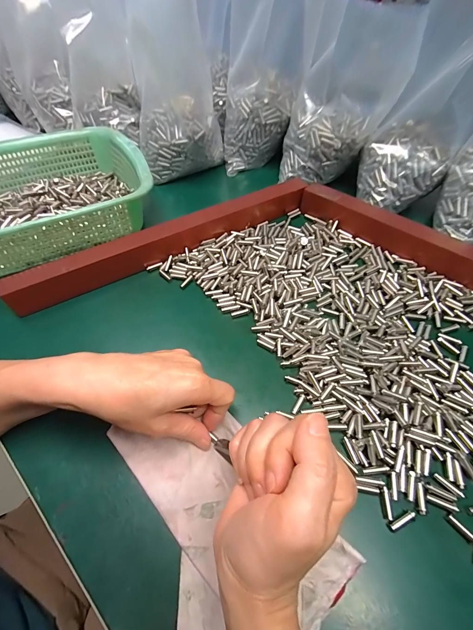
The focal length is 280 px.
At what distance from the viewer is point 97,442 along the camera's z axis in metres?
0.233

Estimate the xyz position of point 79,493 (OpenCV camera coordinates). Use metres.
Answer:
(-0.123, 0.139, 0.213)

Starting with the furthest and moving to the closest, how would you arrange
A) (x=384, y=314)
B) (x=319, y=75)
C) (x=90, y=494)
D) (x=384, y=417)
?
(x=319, y=75) → (x=384, y=314) → (x=384, y=417) → (x=90, y=494)

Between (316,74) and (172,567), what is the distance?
0.541 meters

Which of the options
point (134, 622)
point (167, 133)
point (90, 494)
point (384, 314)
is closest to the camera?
point (134, 622)

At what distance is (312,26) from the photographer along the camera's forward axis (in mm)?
360

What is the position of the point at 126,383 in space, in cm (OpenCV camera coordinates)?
(-7.5, 4.6, 18.8)

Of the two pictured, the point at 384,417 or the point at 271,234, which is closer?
the point at 384,417

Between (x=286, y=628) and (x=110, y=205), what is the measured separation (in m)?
0.371

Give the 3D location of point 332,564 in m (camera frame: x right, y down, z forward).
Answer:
(0.064, 0.169, 0.191)

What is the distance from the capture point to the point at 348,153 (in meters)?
0.408

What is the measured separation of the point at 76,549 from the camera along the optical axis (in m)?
0.194

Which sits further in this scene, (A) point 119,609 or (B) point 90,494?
(B) point 90,494

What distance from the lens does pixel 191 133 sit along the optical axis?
0.424 m

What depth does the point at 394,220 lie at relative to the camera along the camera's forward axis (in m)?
0.365

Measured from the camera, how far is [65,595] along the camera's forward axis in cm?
30.6

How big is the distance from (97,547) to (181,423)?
0.336ft

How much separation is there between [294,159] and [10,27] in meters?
0.555

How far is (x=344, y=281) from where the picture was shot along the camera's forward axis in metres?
0.342

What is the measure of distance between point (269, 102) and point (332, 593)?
1.826 feet

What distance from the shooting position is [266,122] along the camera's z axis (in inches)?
17.40

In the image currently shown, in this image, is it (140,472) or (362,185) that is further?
(362,185)

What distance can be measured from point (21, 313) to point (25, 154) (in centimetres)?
26.2
